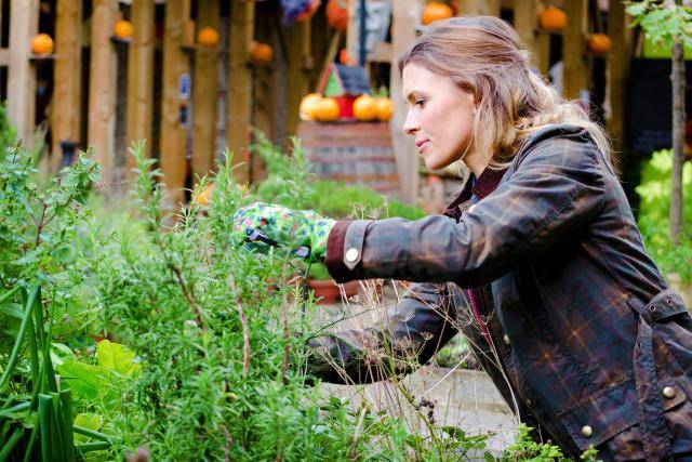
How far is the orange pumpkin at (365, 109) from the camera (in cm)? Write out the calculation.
Edge pixels: (365, 94), (365, 121)
Actual span ≈ 18.3 cm
Span in pixels = 121 − 94 = 27 px
Focal length ≈ 1070 px
Depth = focal length × actual span / span in pixels = 1070 × 18.3 / 27 = 725.2 cm
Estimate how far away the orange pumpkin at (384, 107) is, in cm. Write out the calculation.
Edge pixels: (384, 96), (384, 121)
Actual span ≈ 16.9 cm
Span in pixels = 121 − 96 = 25 px
Depth = focal length × actual span / span in pixels = 1070 × 16.9 / 25 = 723.3 cm
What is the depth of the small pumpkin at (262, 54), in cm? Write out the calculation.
Edge pixels: (249, 53), (273, 53)
Actual span ≈ 22.7 cm
Span in pixels = 273 − 249 = 24 px
Depth = focal length × actual span / span in pixels = 1070 × 22.7 / 24 = 1012.0 cm
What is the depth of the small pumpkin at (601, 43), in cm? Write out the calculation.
Edge pixels: (587, 43), (611, 43)
Actual span ≈ 18.8 cm
Span in pixels = 611 − 587 = 24 px
Depth = focal length × actual span / span in pixels = 1070 × 18.8 / 24 = 838.2 cm
